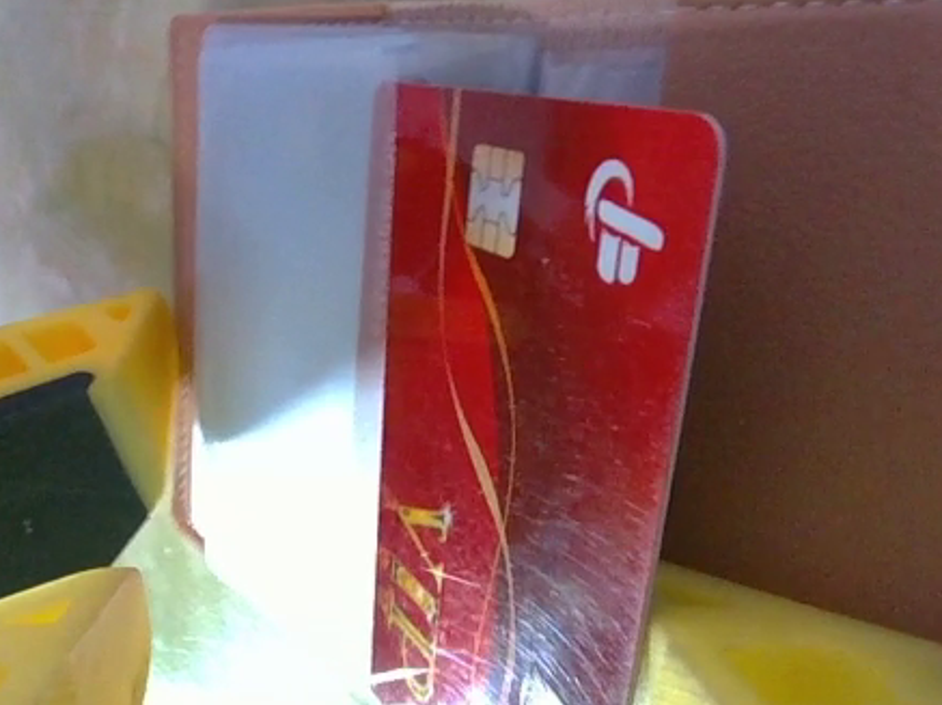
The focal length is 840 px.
Input: In this frame rotated by 180 degrees, is the pale grey pocket at pixel (279, 249) to the left or right of the red card at pixel (548, 421)?
Output: Right.
Input: Between the pale grey pocket at pixel (279, 249) and the red card at pixel (548, 421), which would min() with key set to pixel x return, the pale grey pocket at pixel (279, 249) or the red card at pixel (548, 421)?
Output: The pale grey pocket.
Input: Turn the image a quarter turn counterclockwise. Which of the pale grey pocket at pixel (279, 249) or the red card at pixel (548, 421) would then be further left?
Output: The pale grey pocket.
Input: If objects in the photo were listed from top to bottom, which of the red card at pixel (548, 421) or the pale grey pocket at pixel (279, 249) would come earlier?
Output: The pale grey pocket.
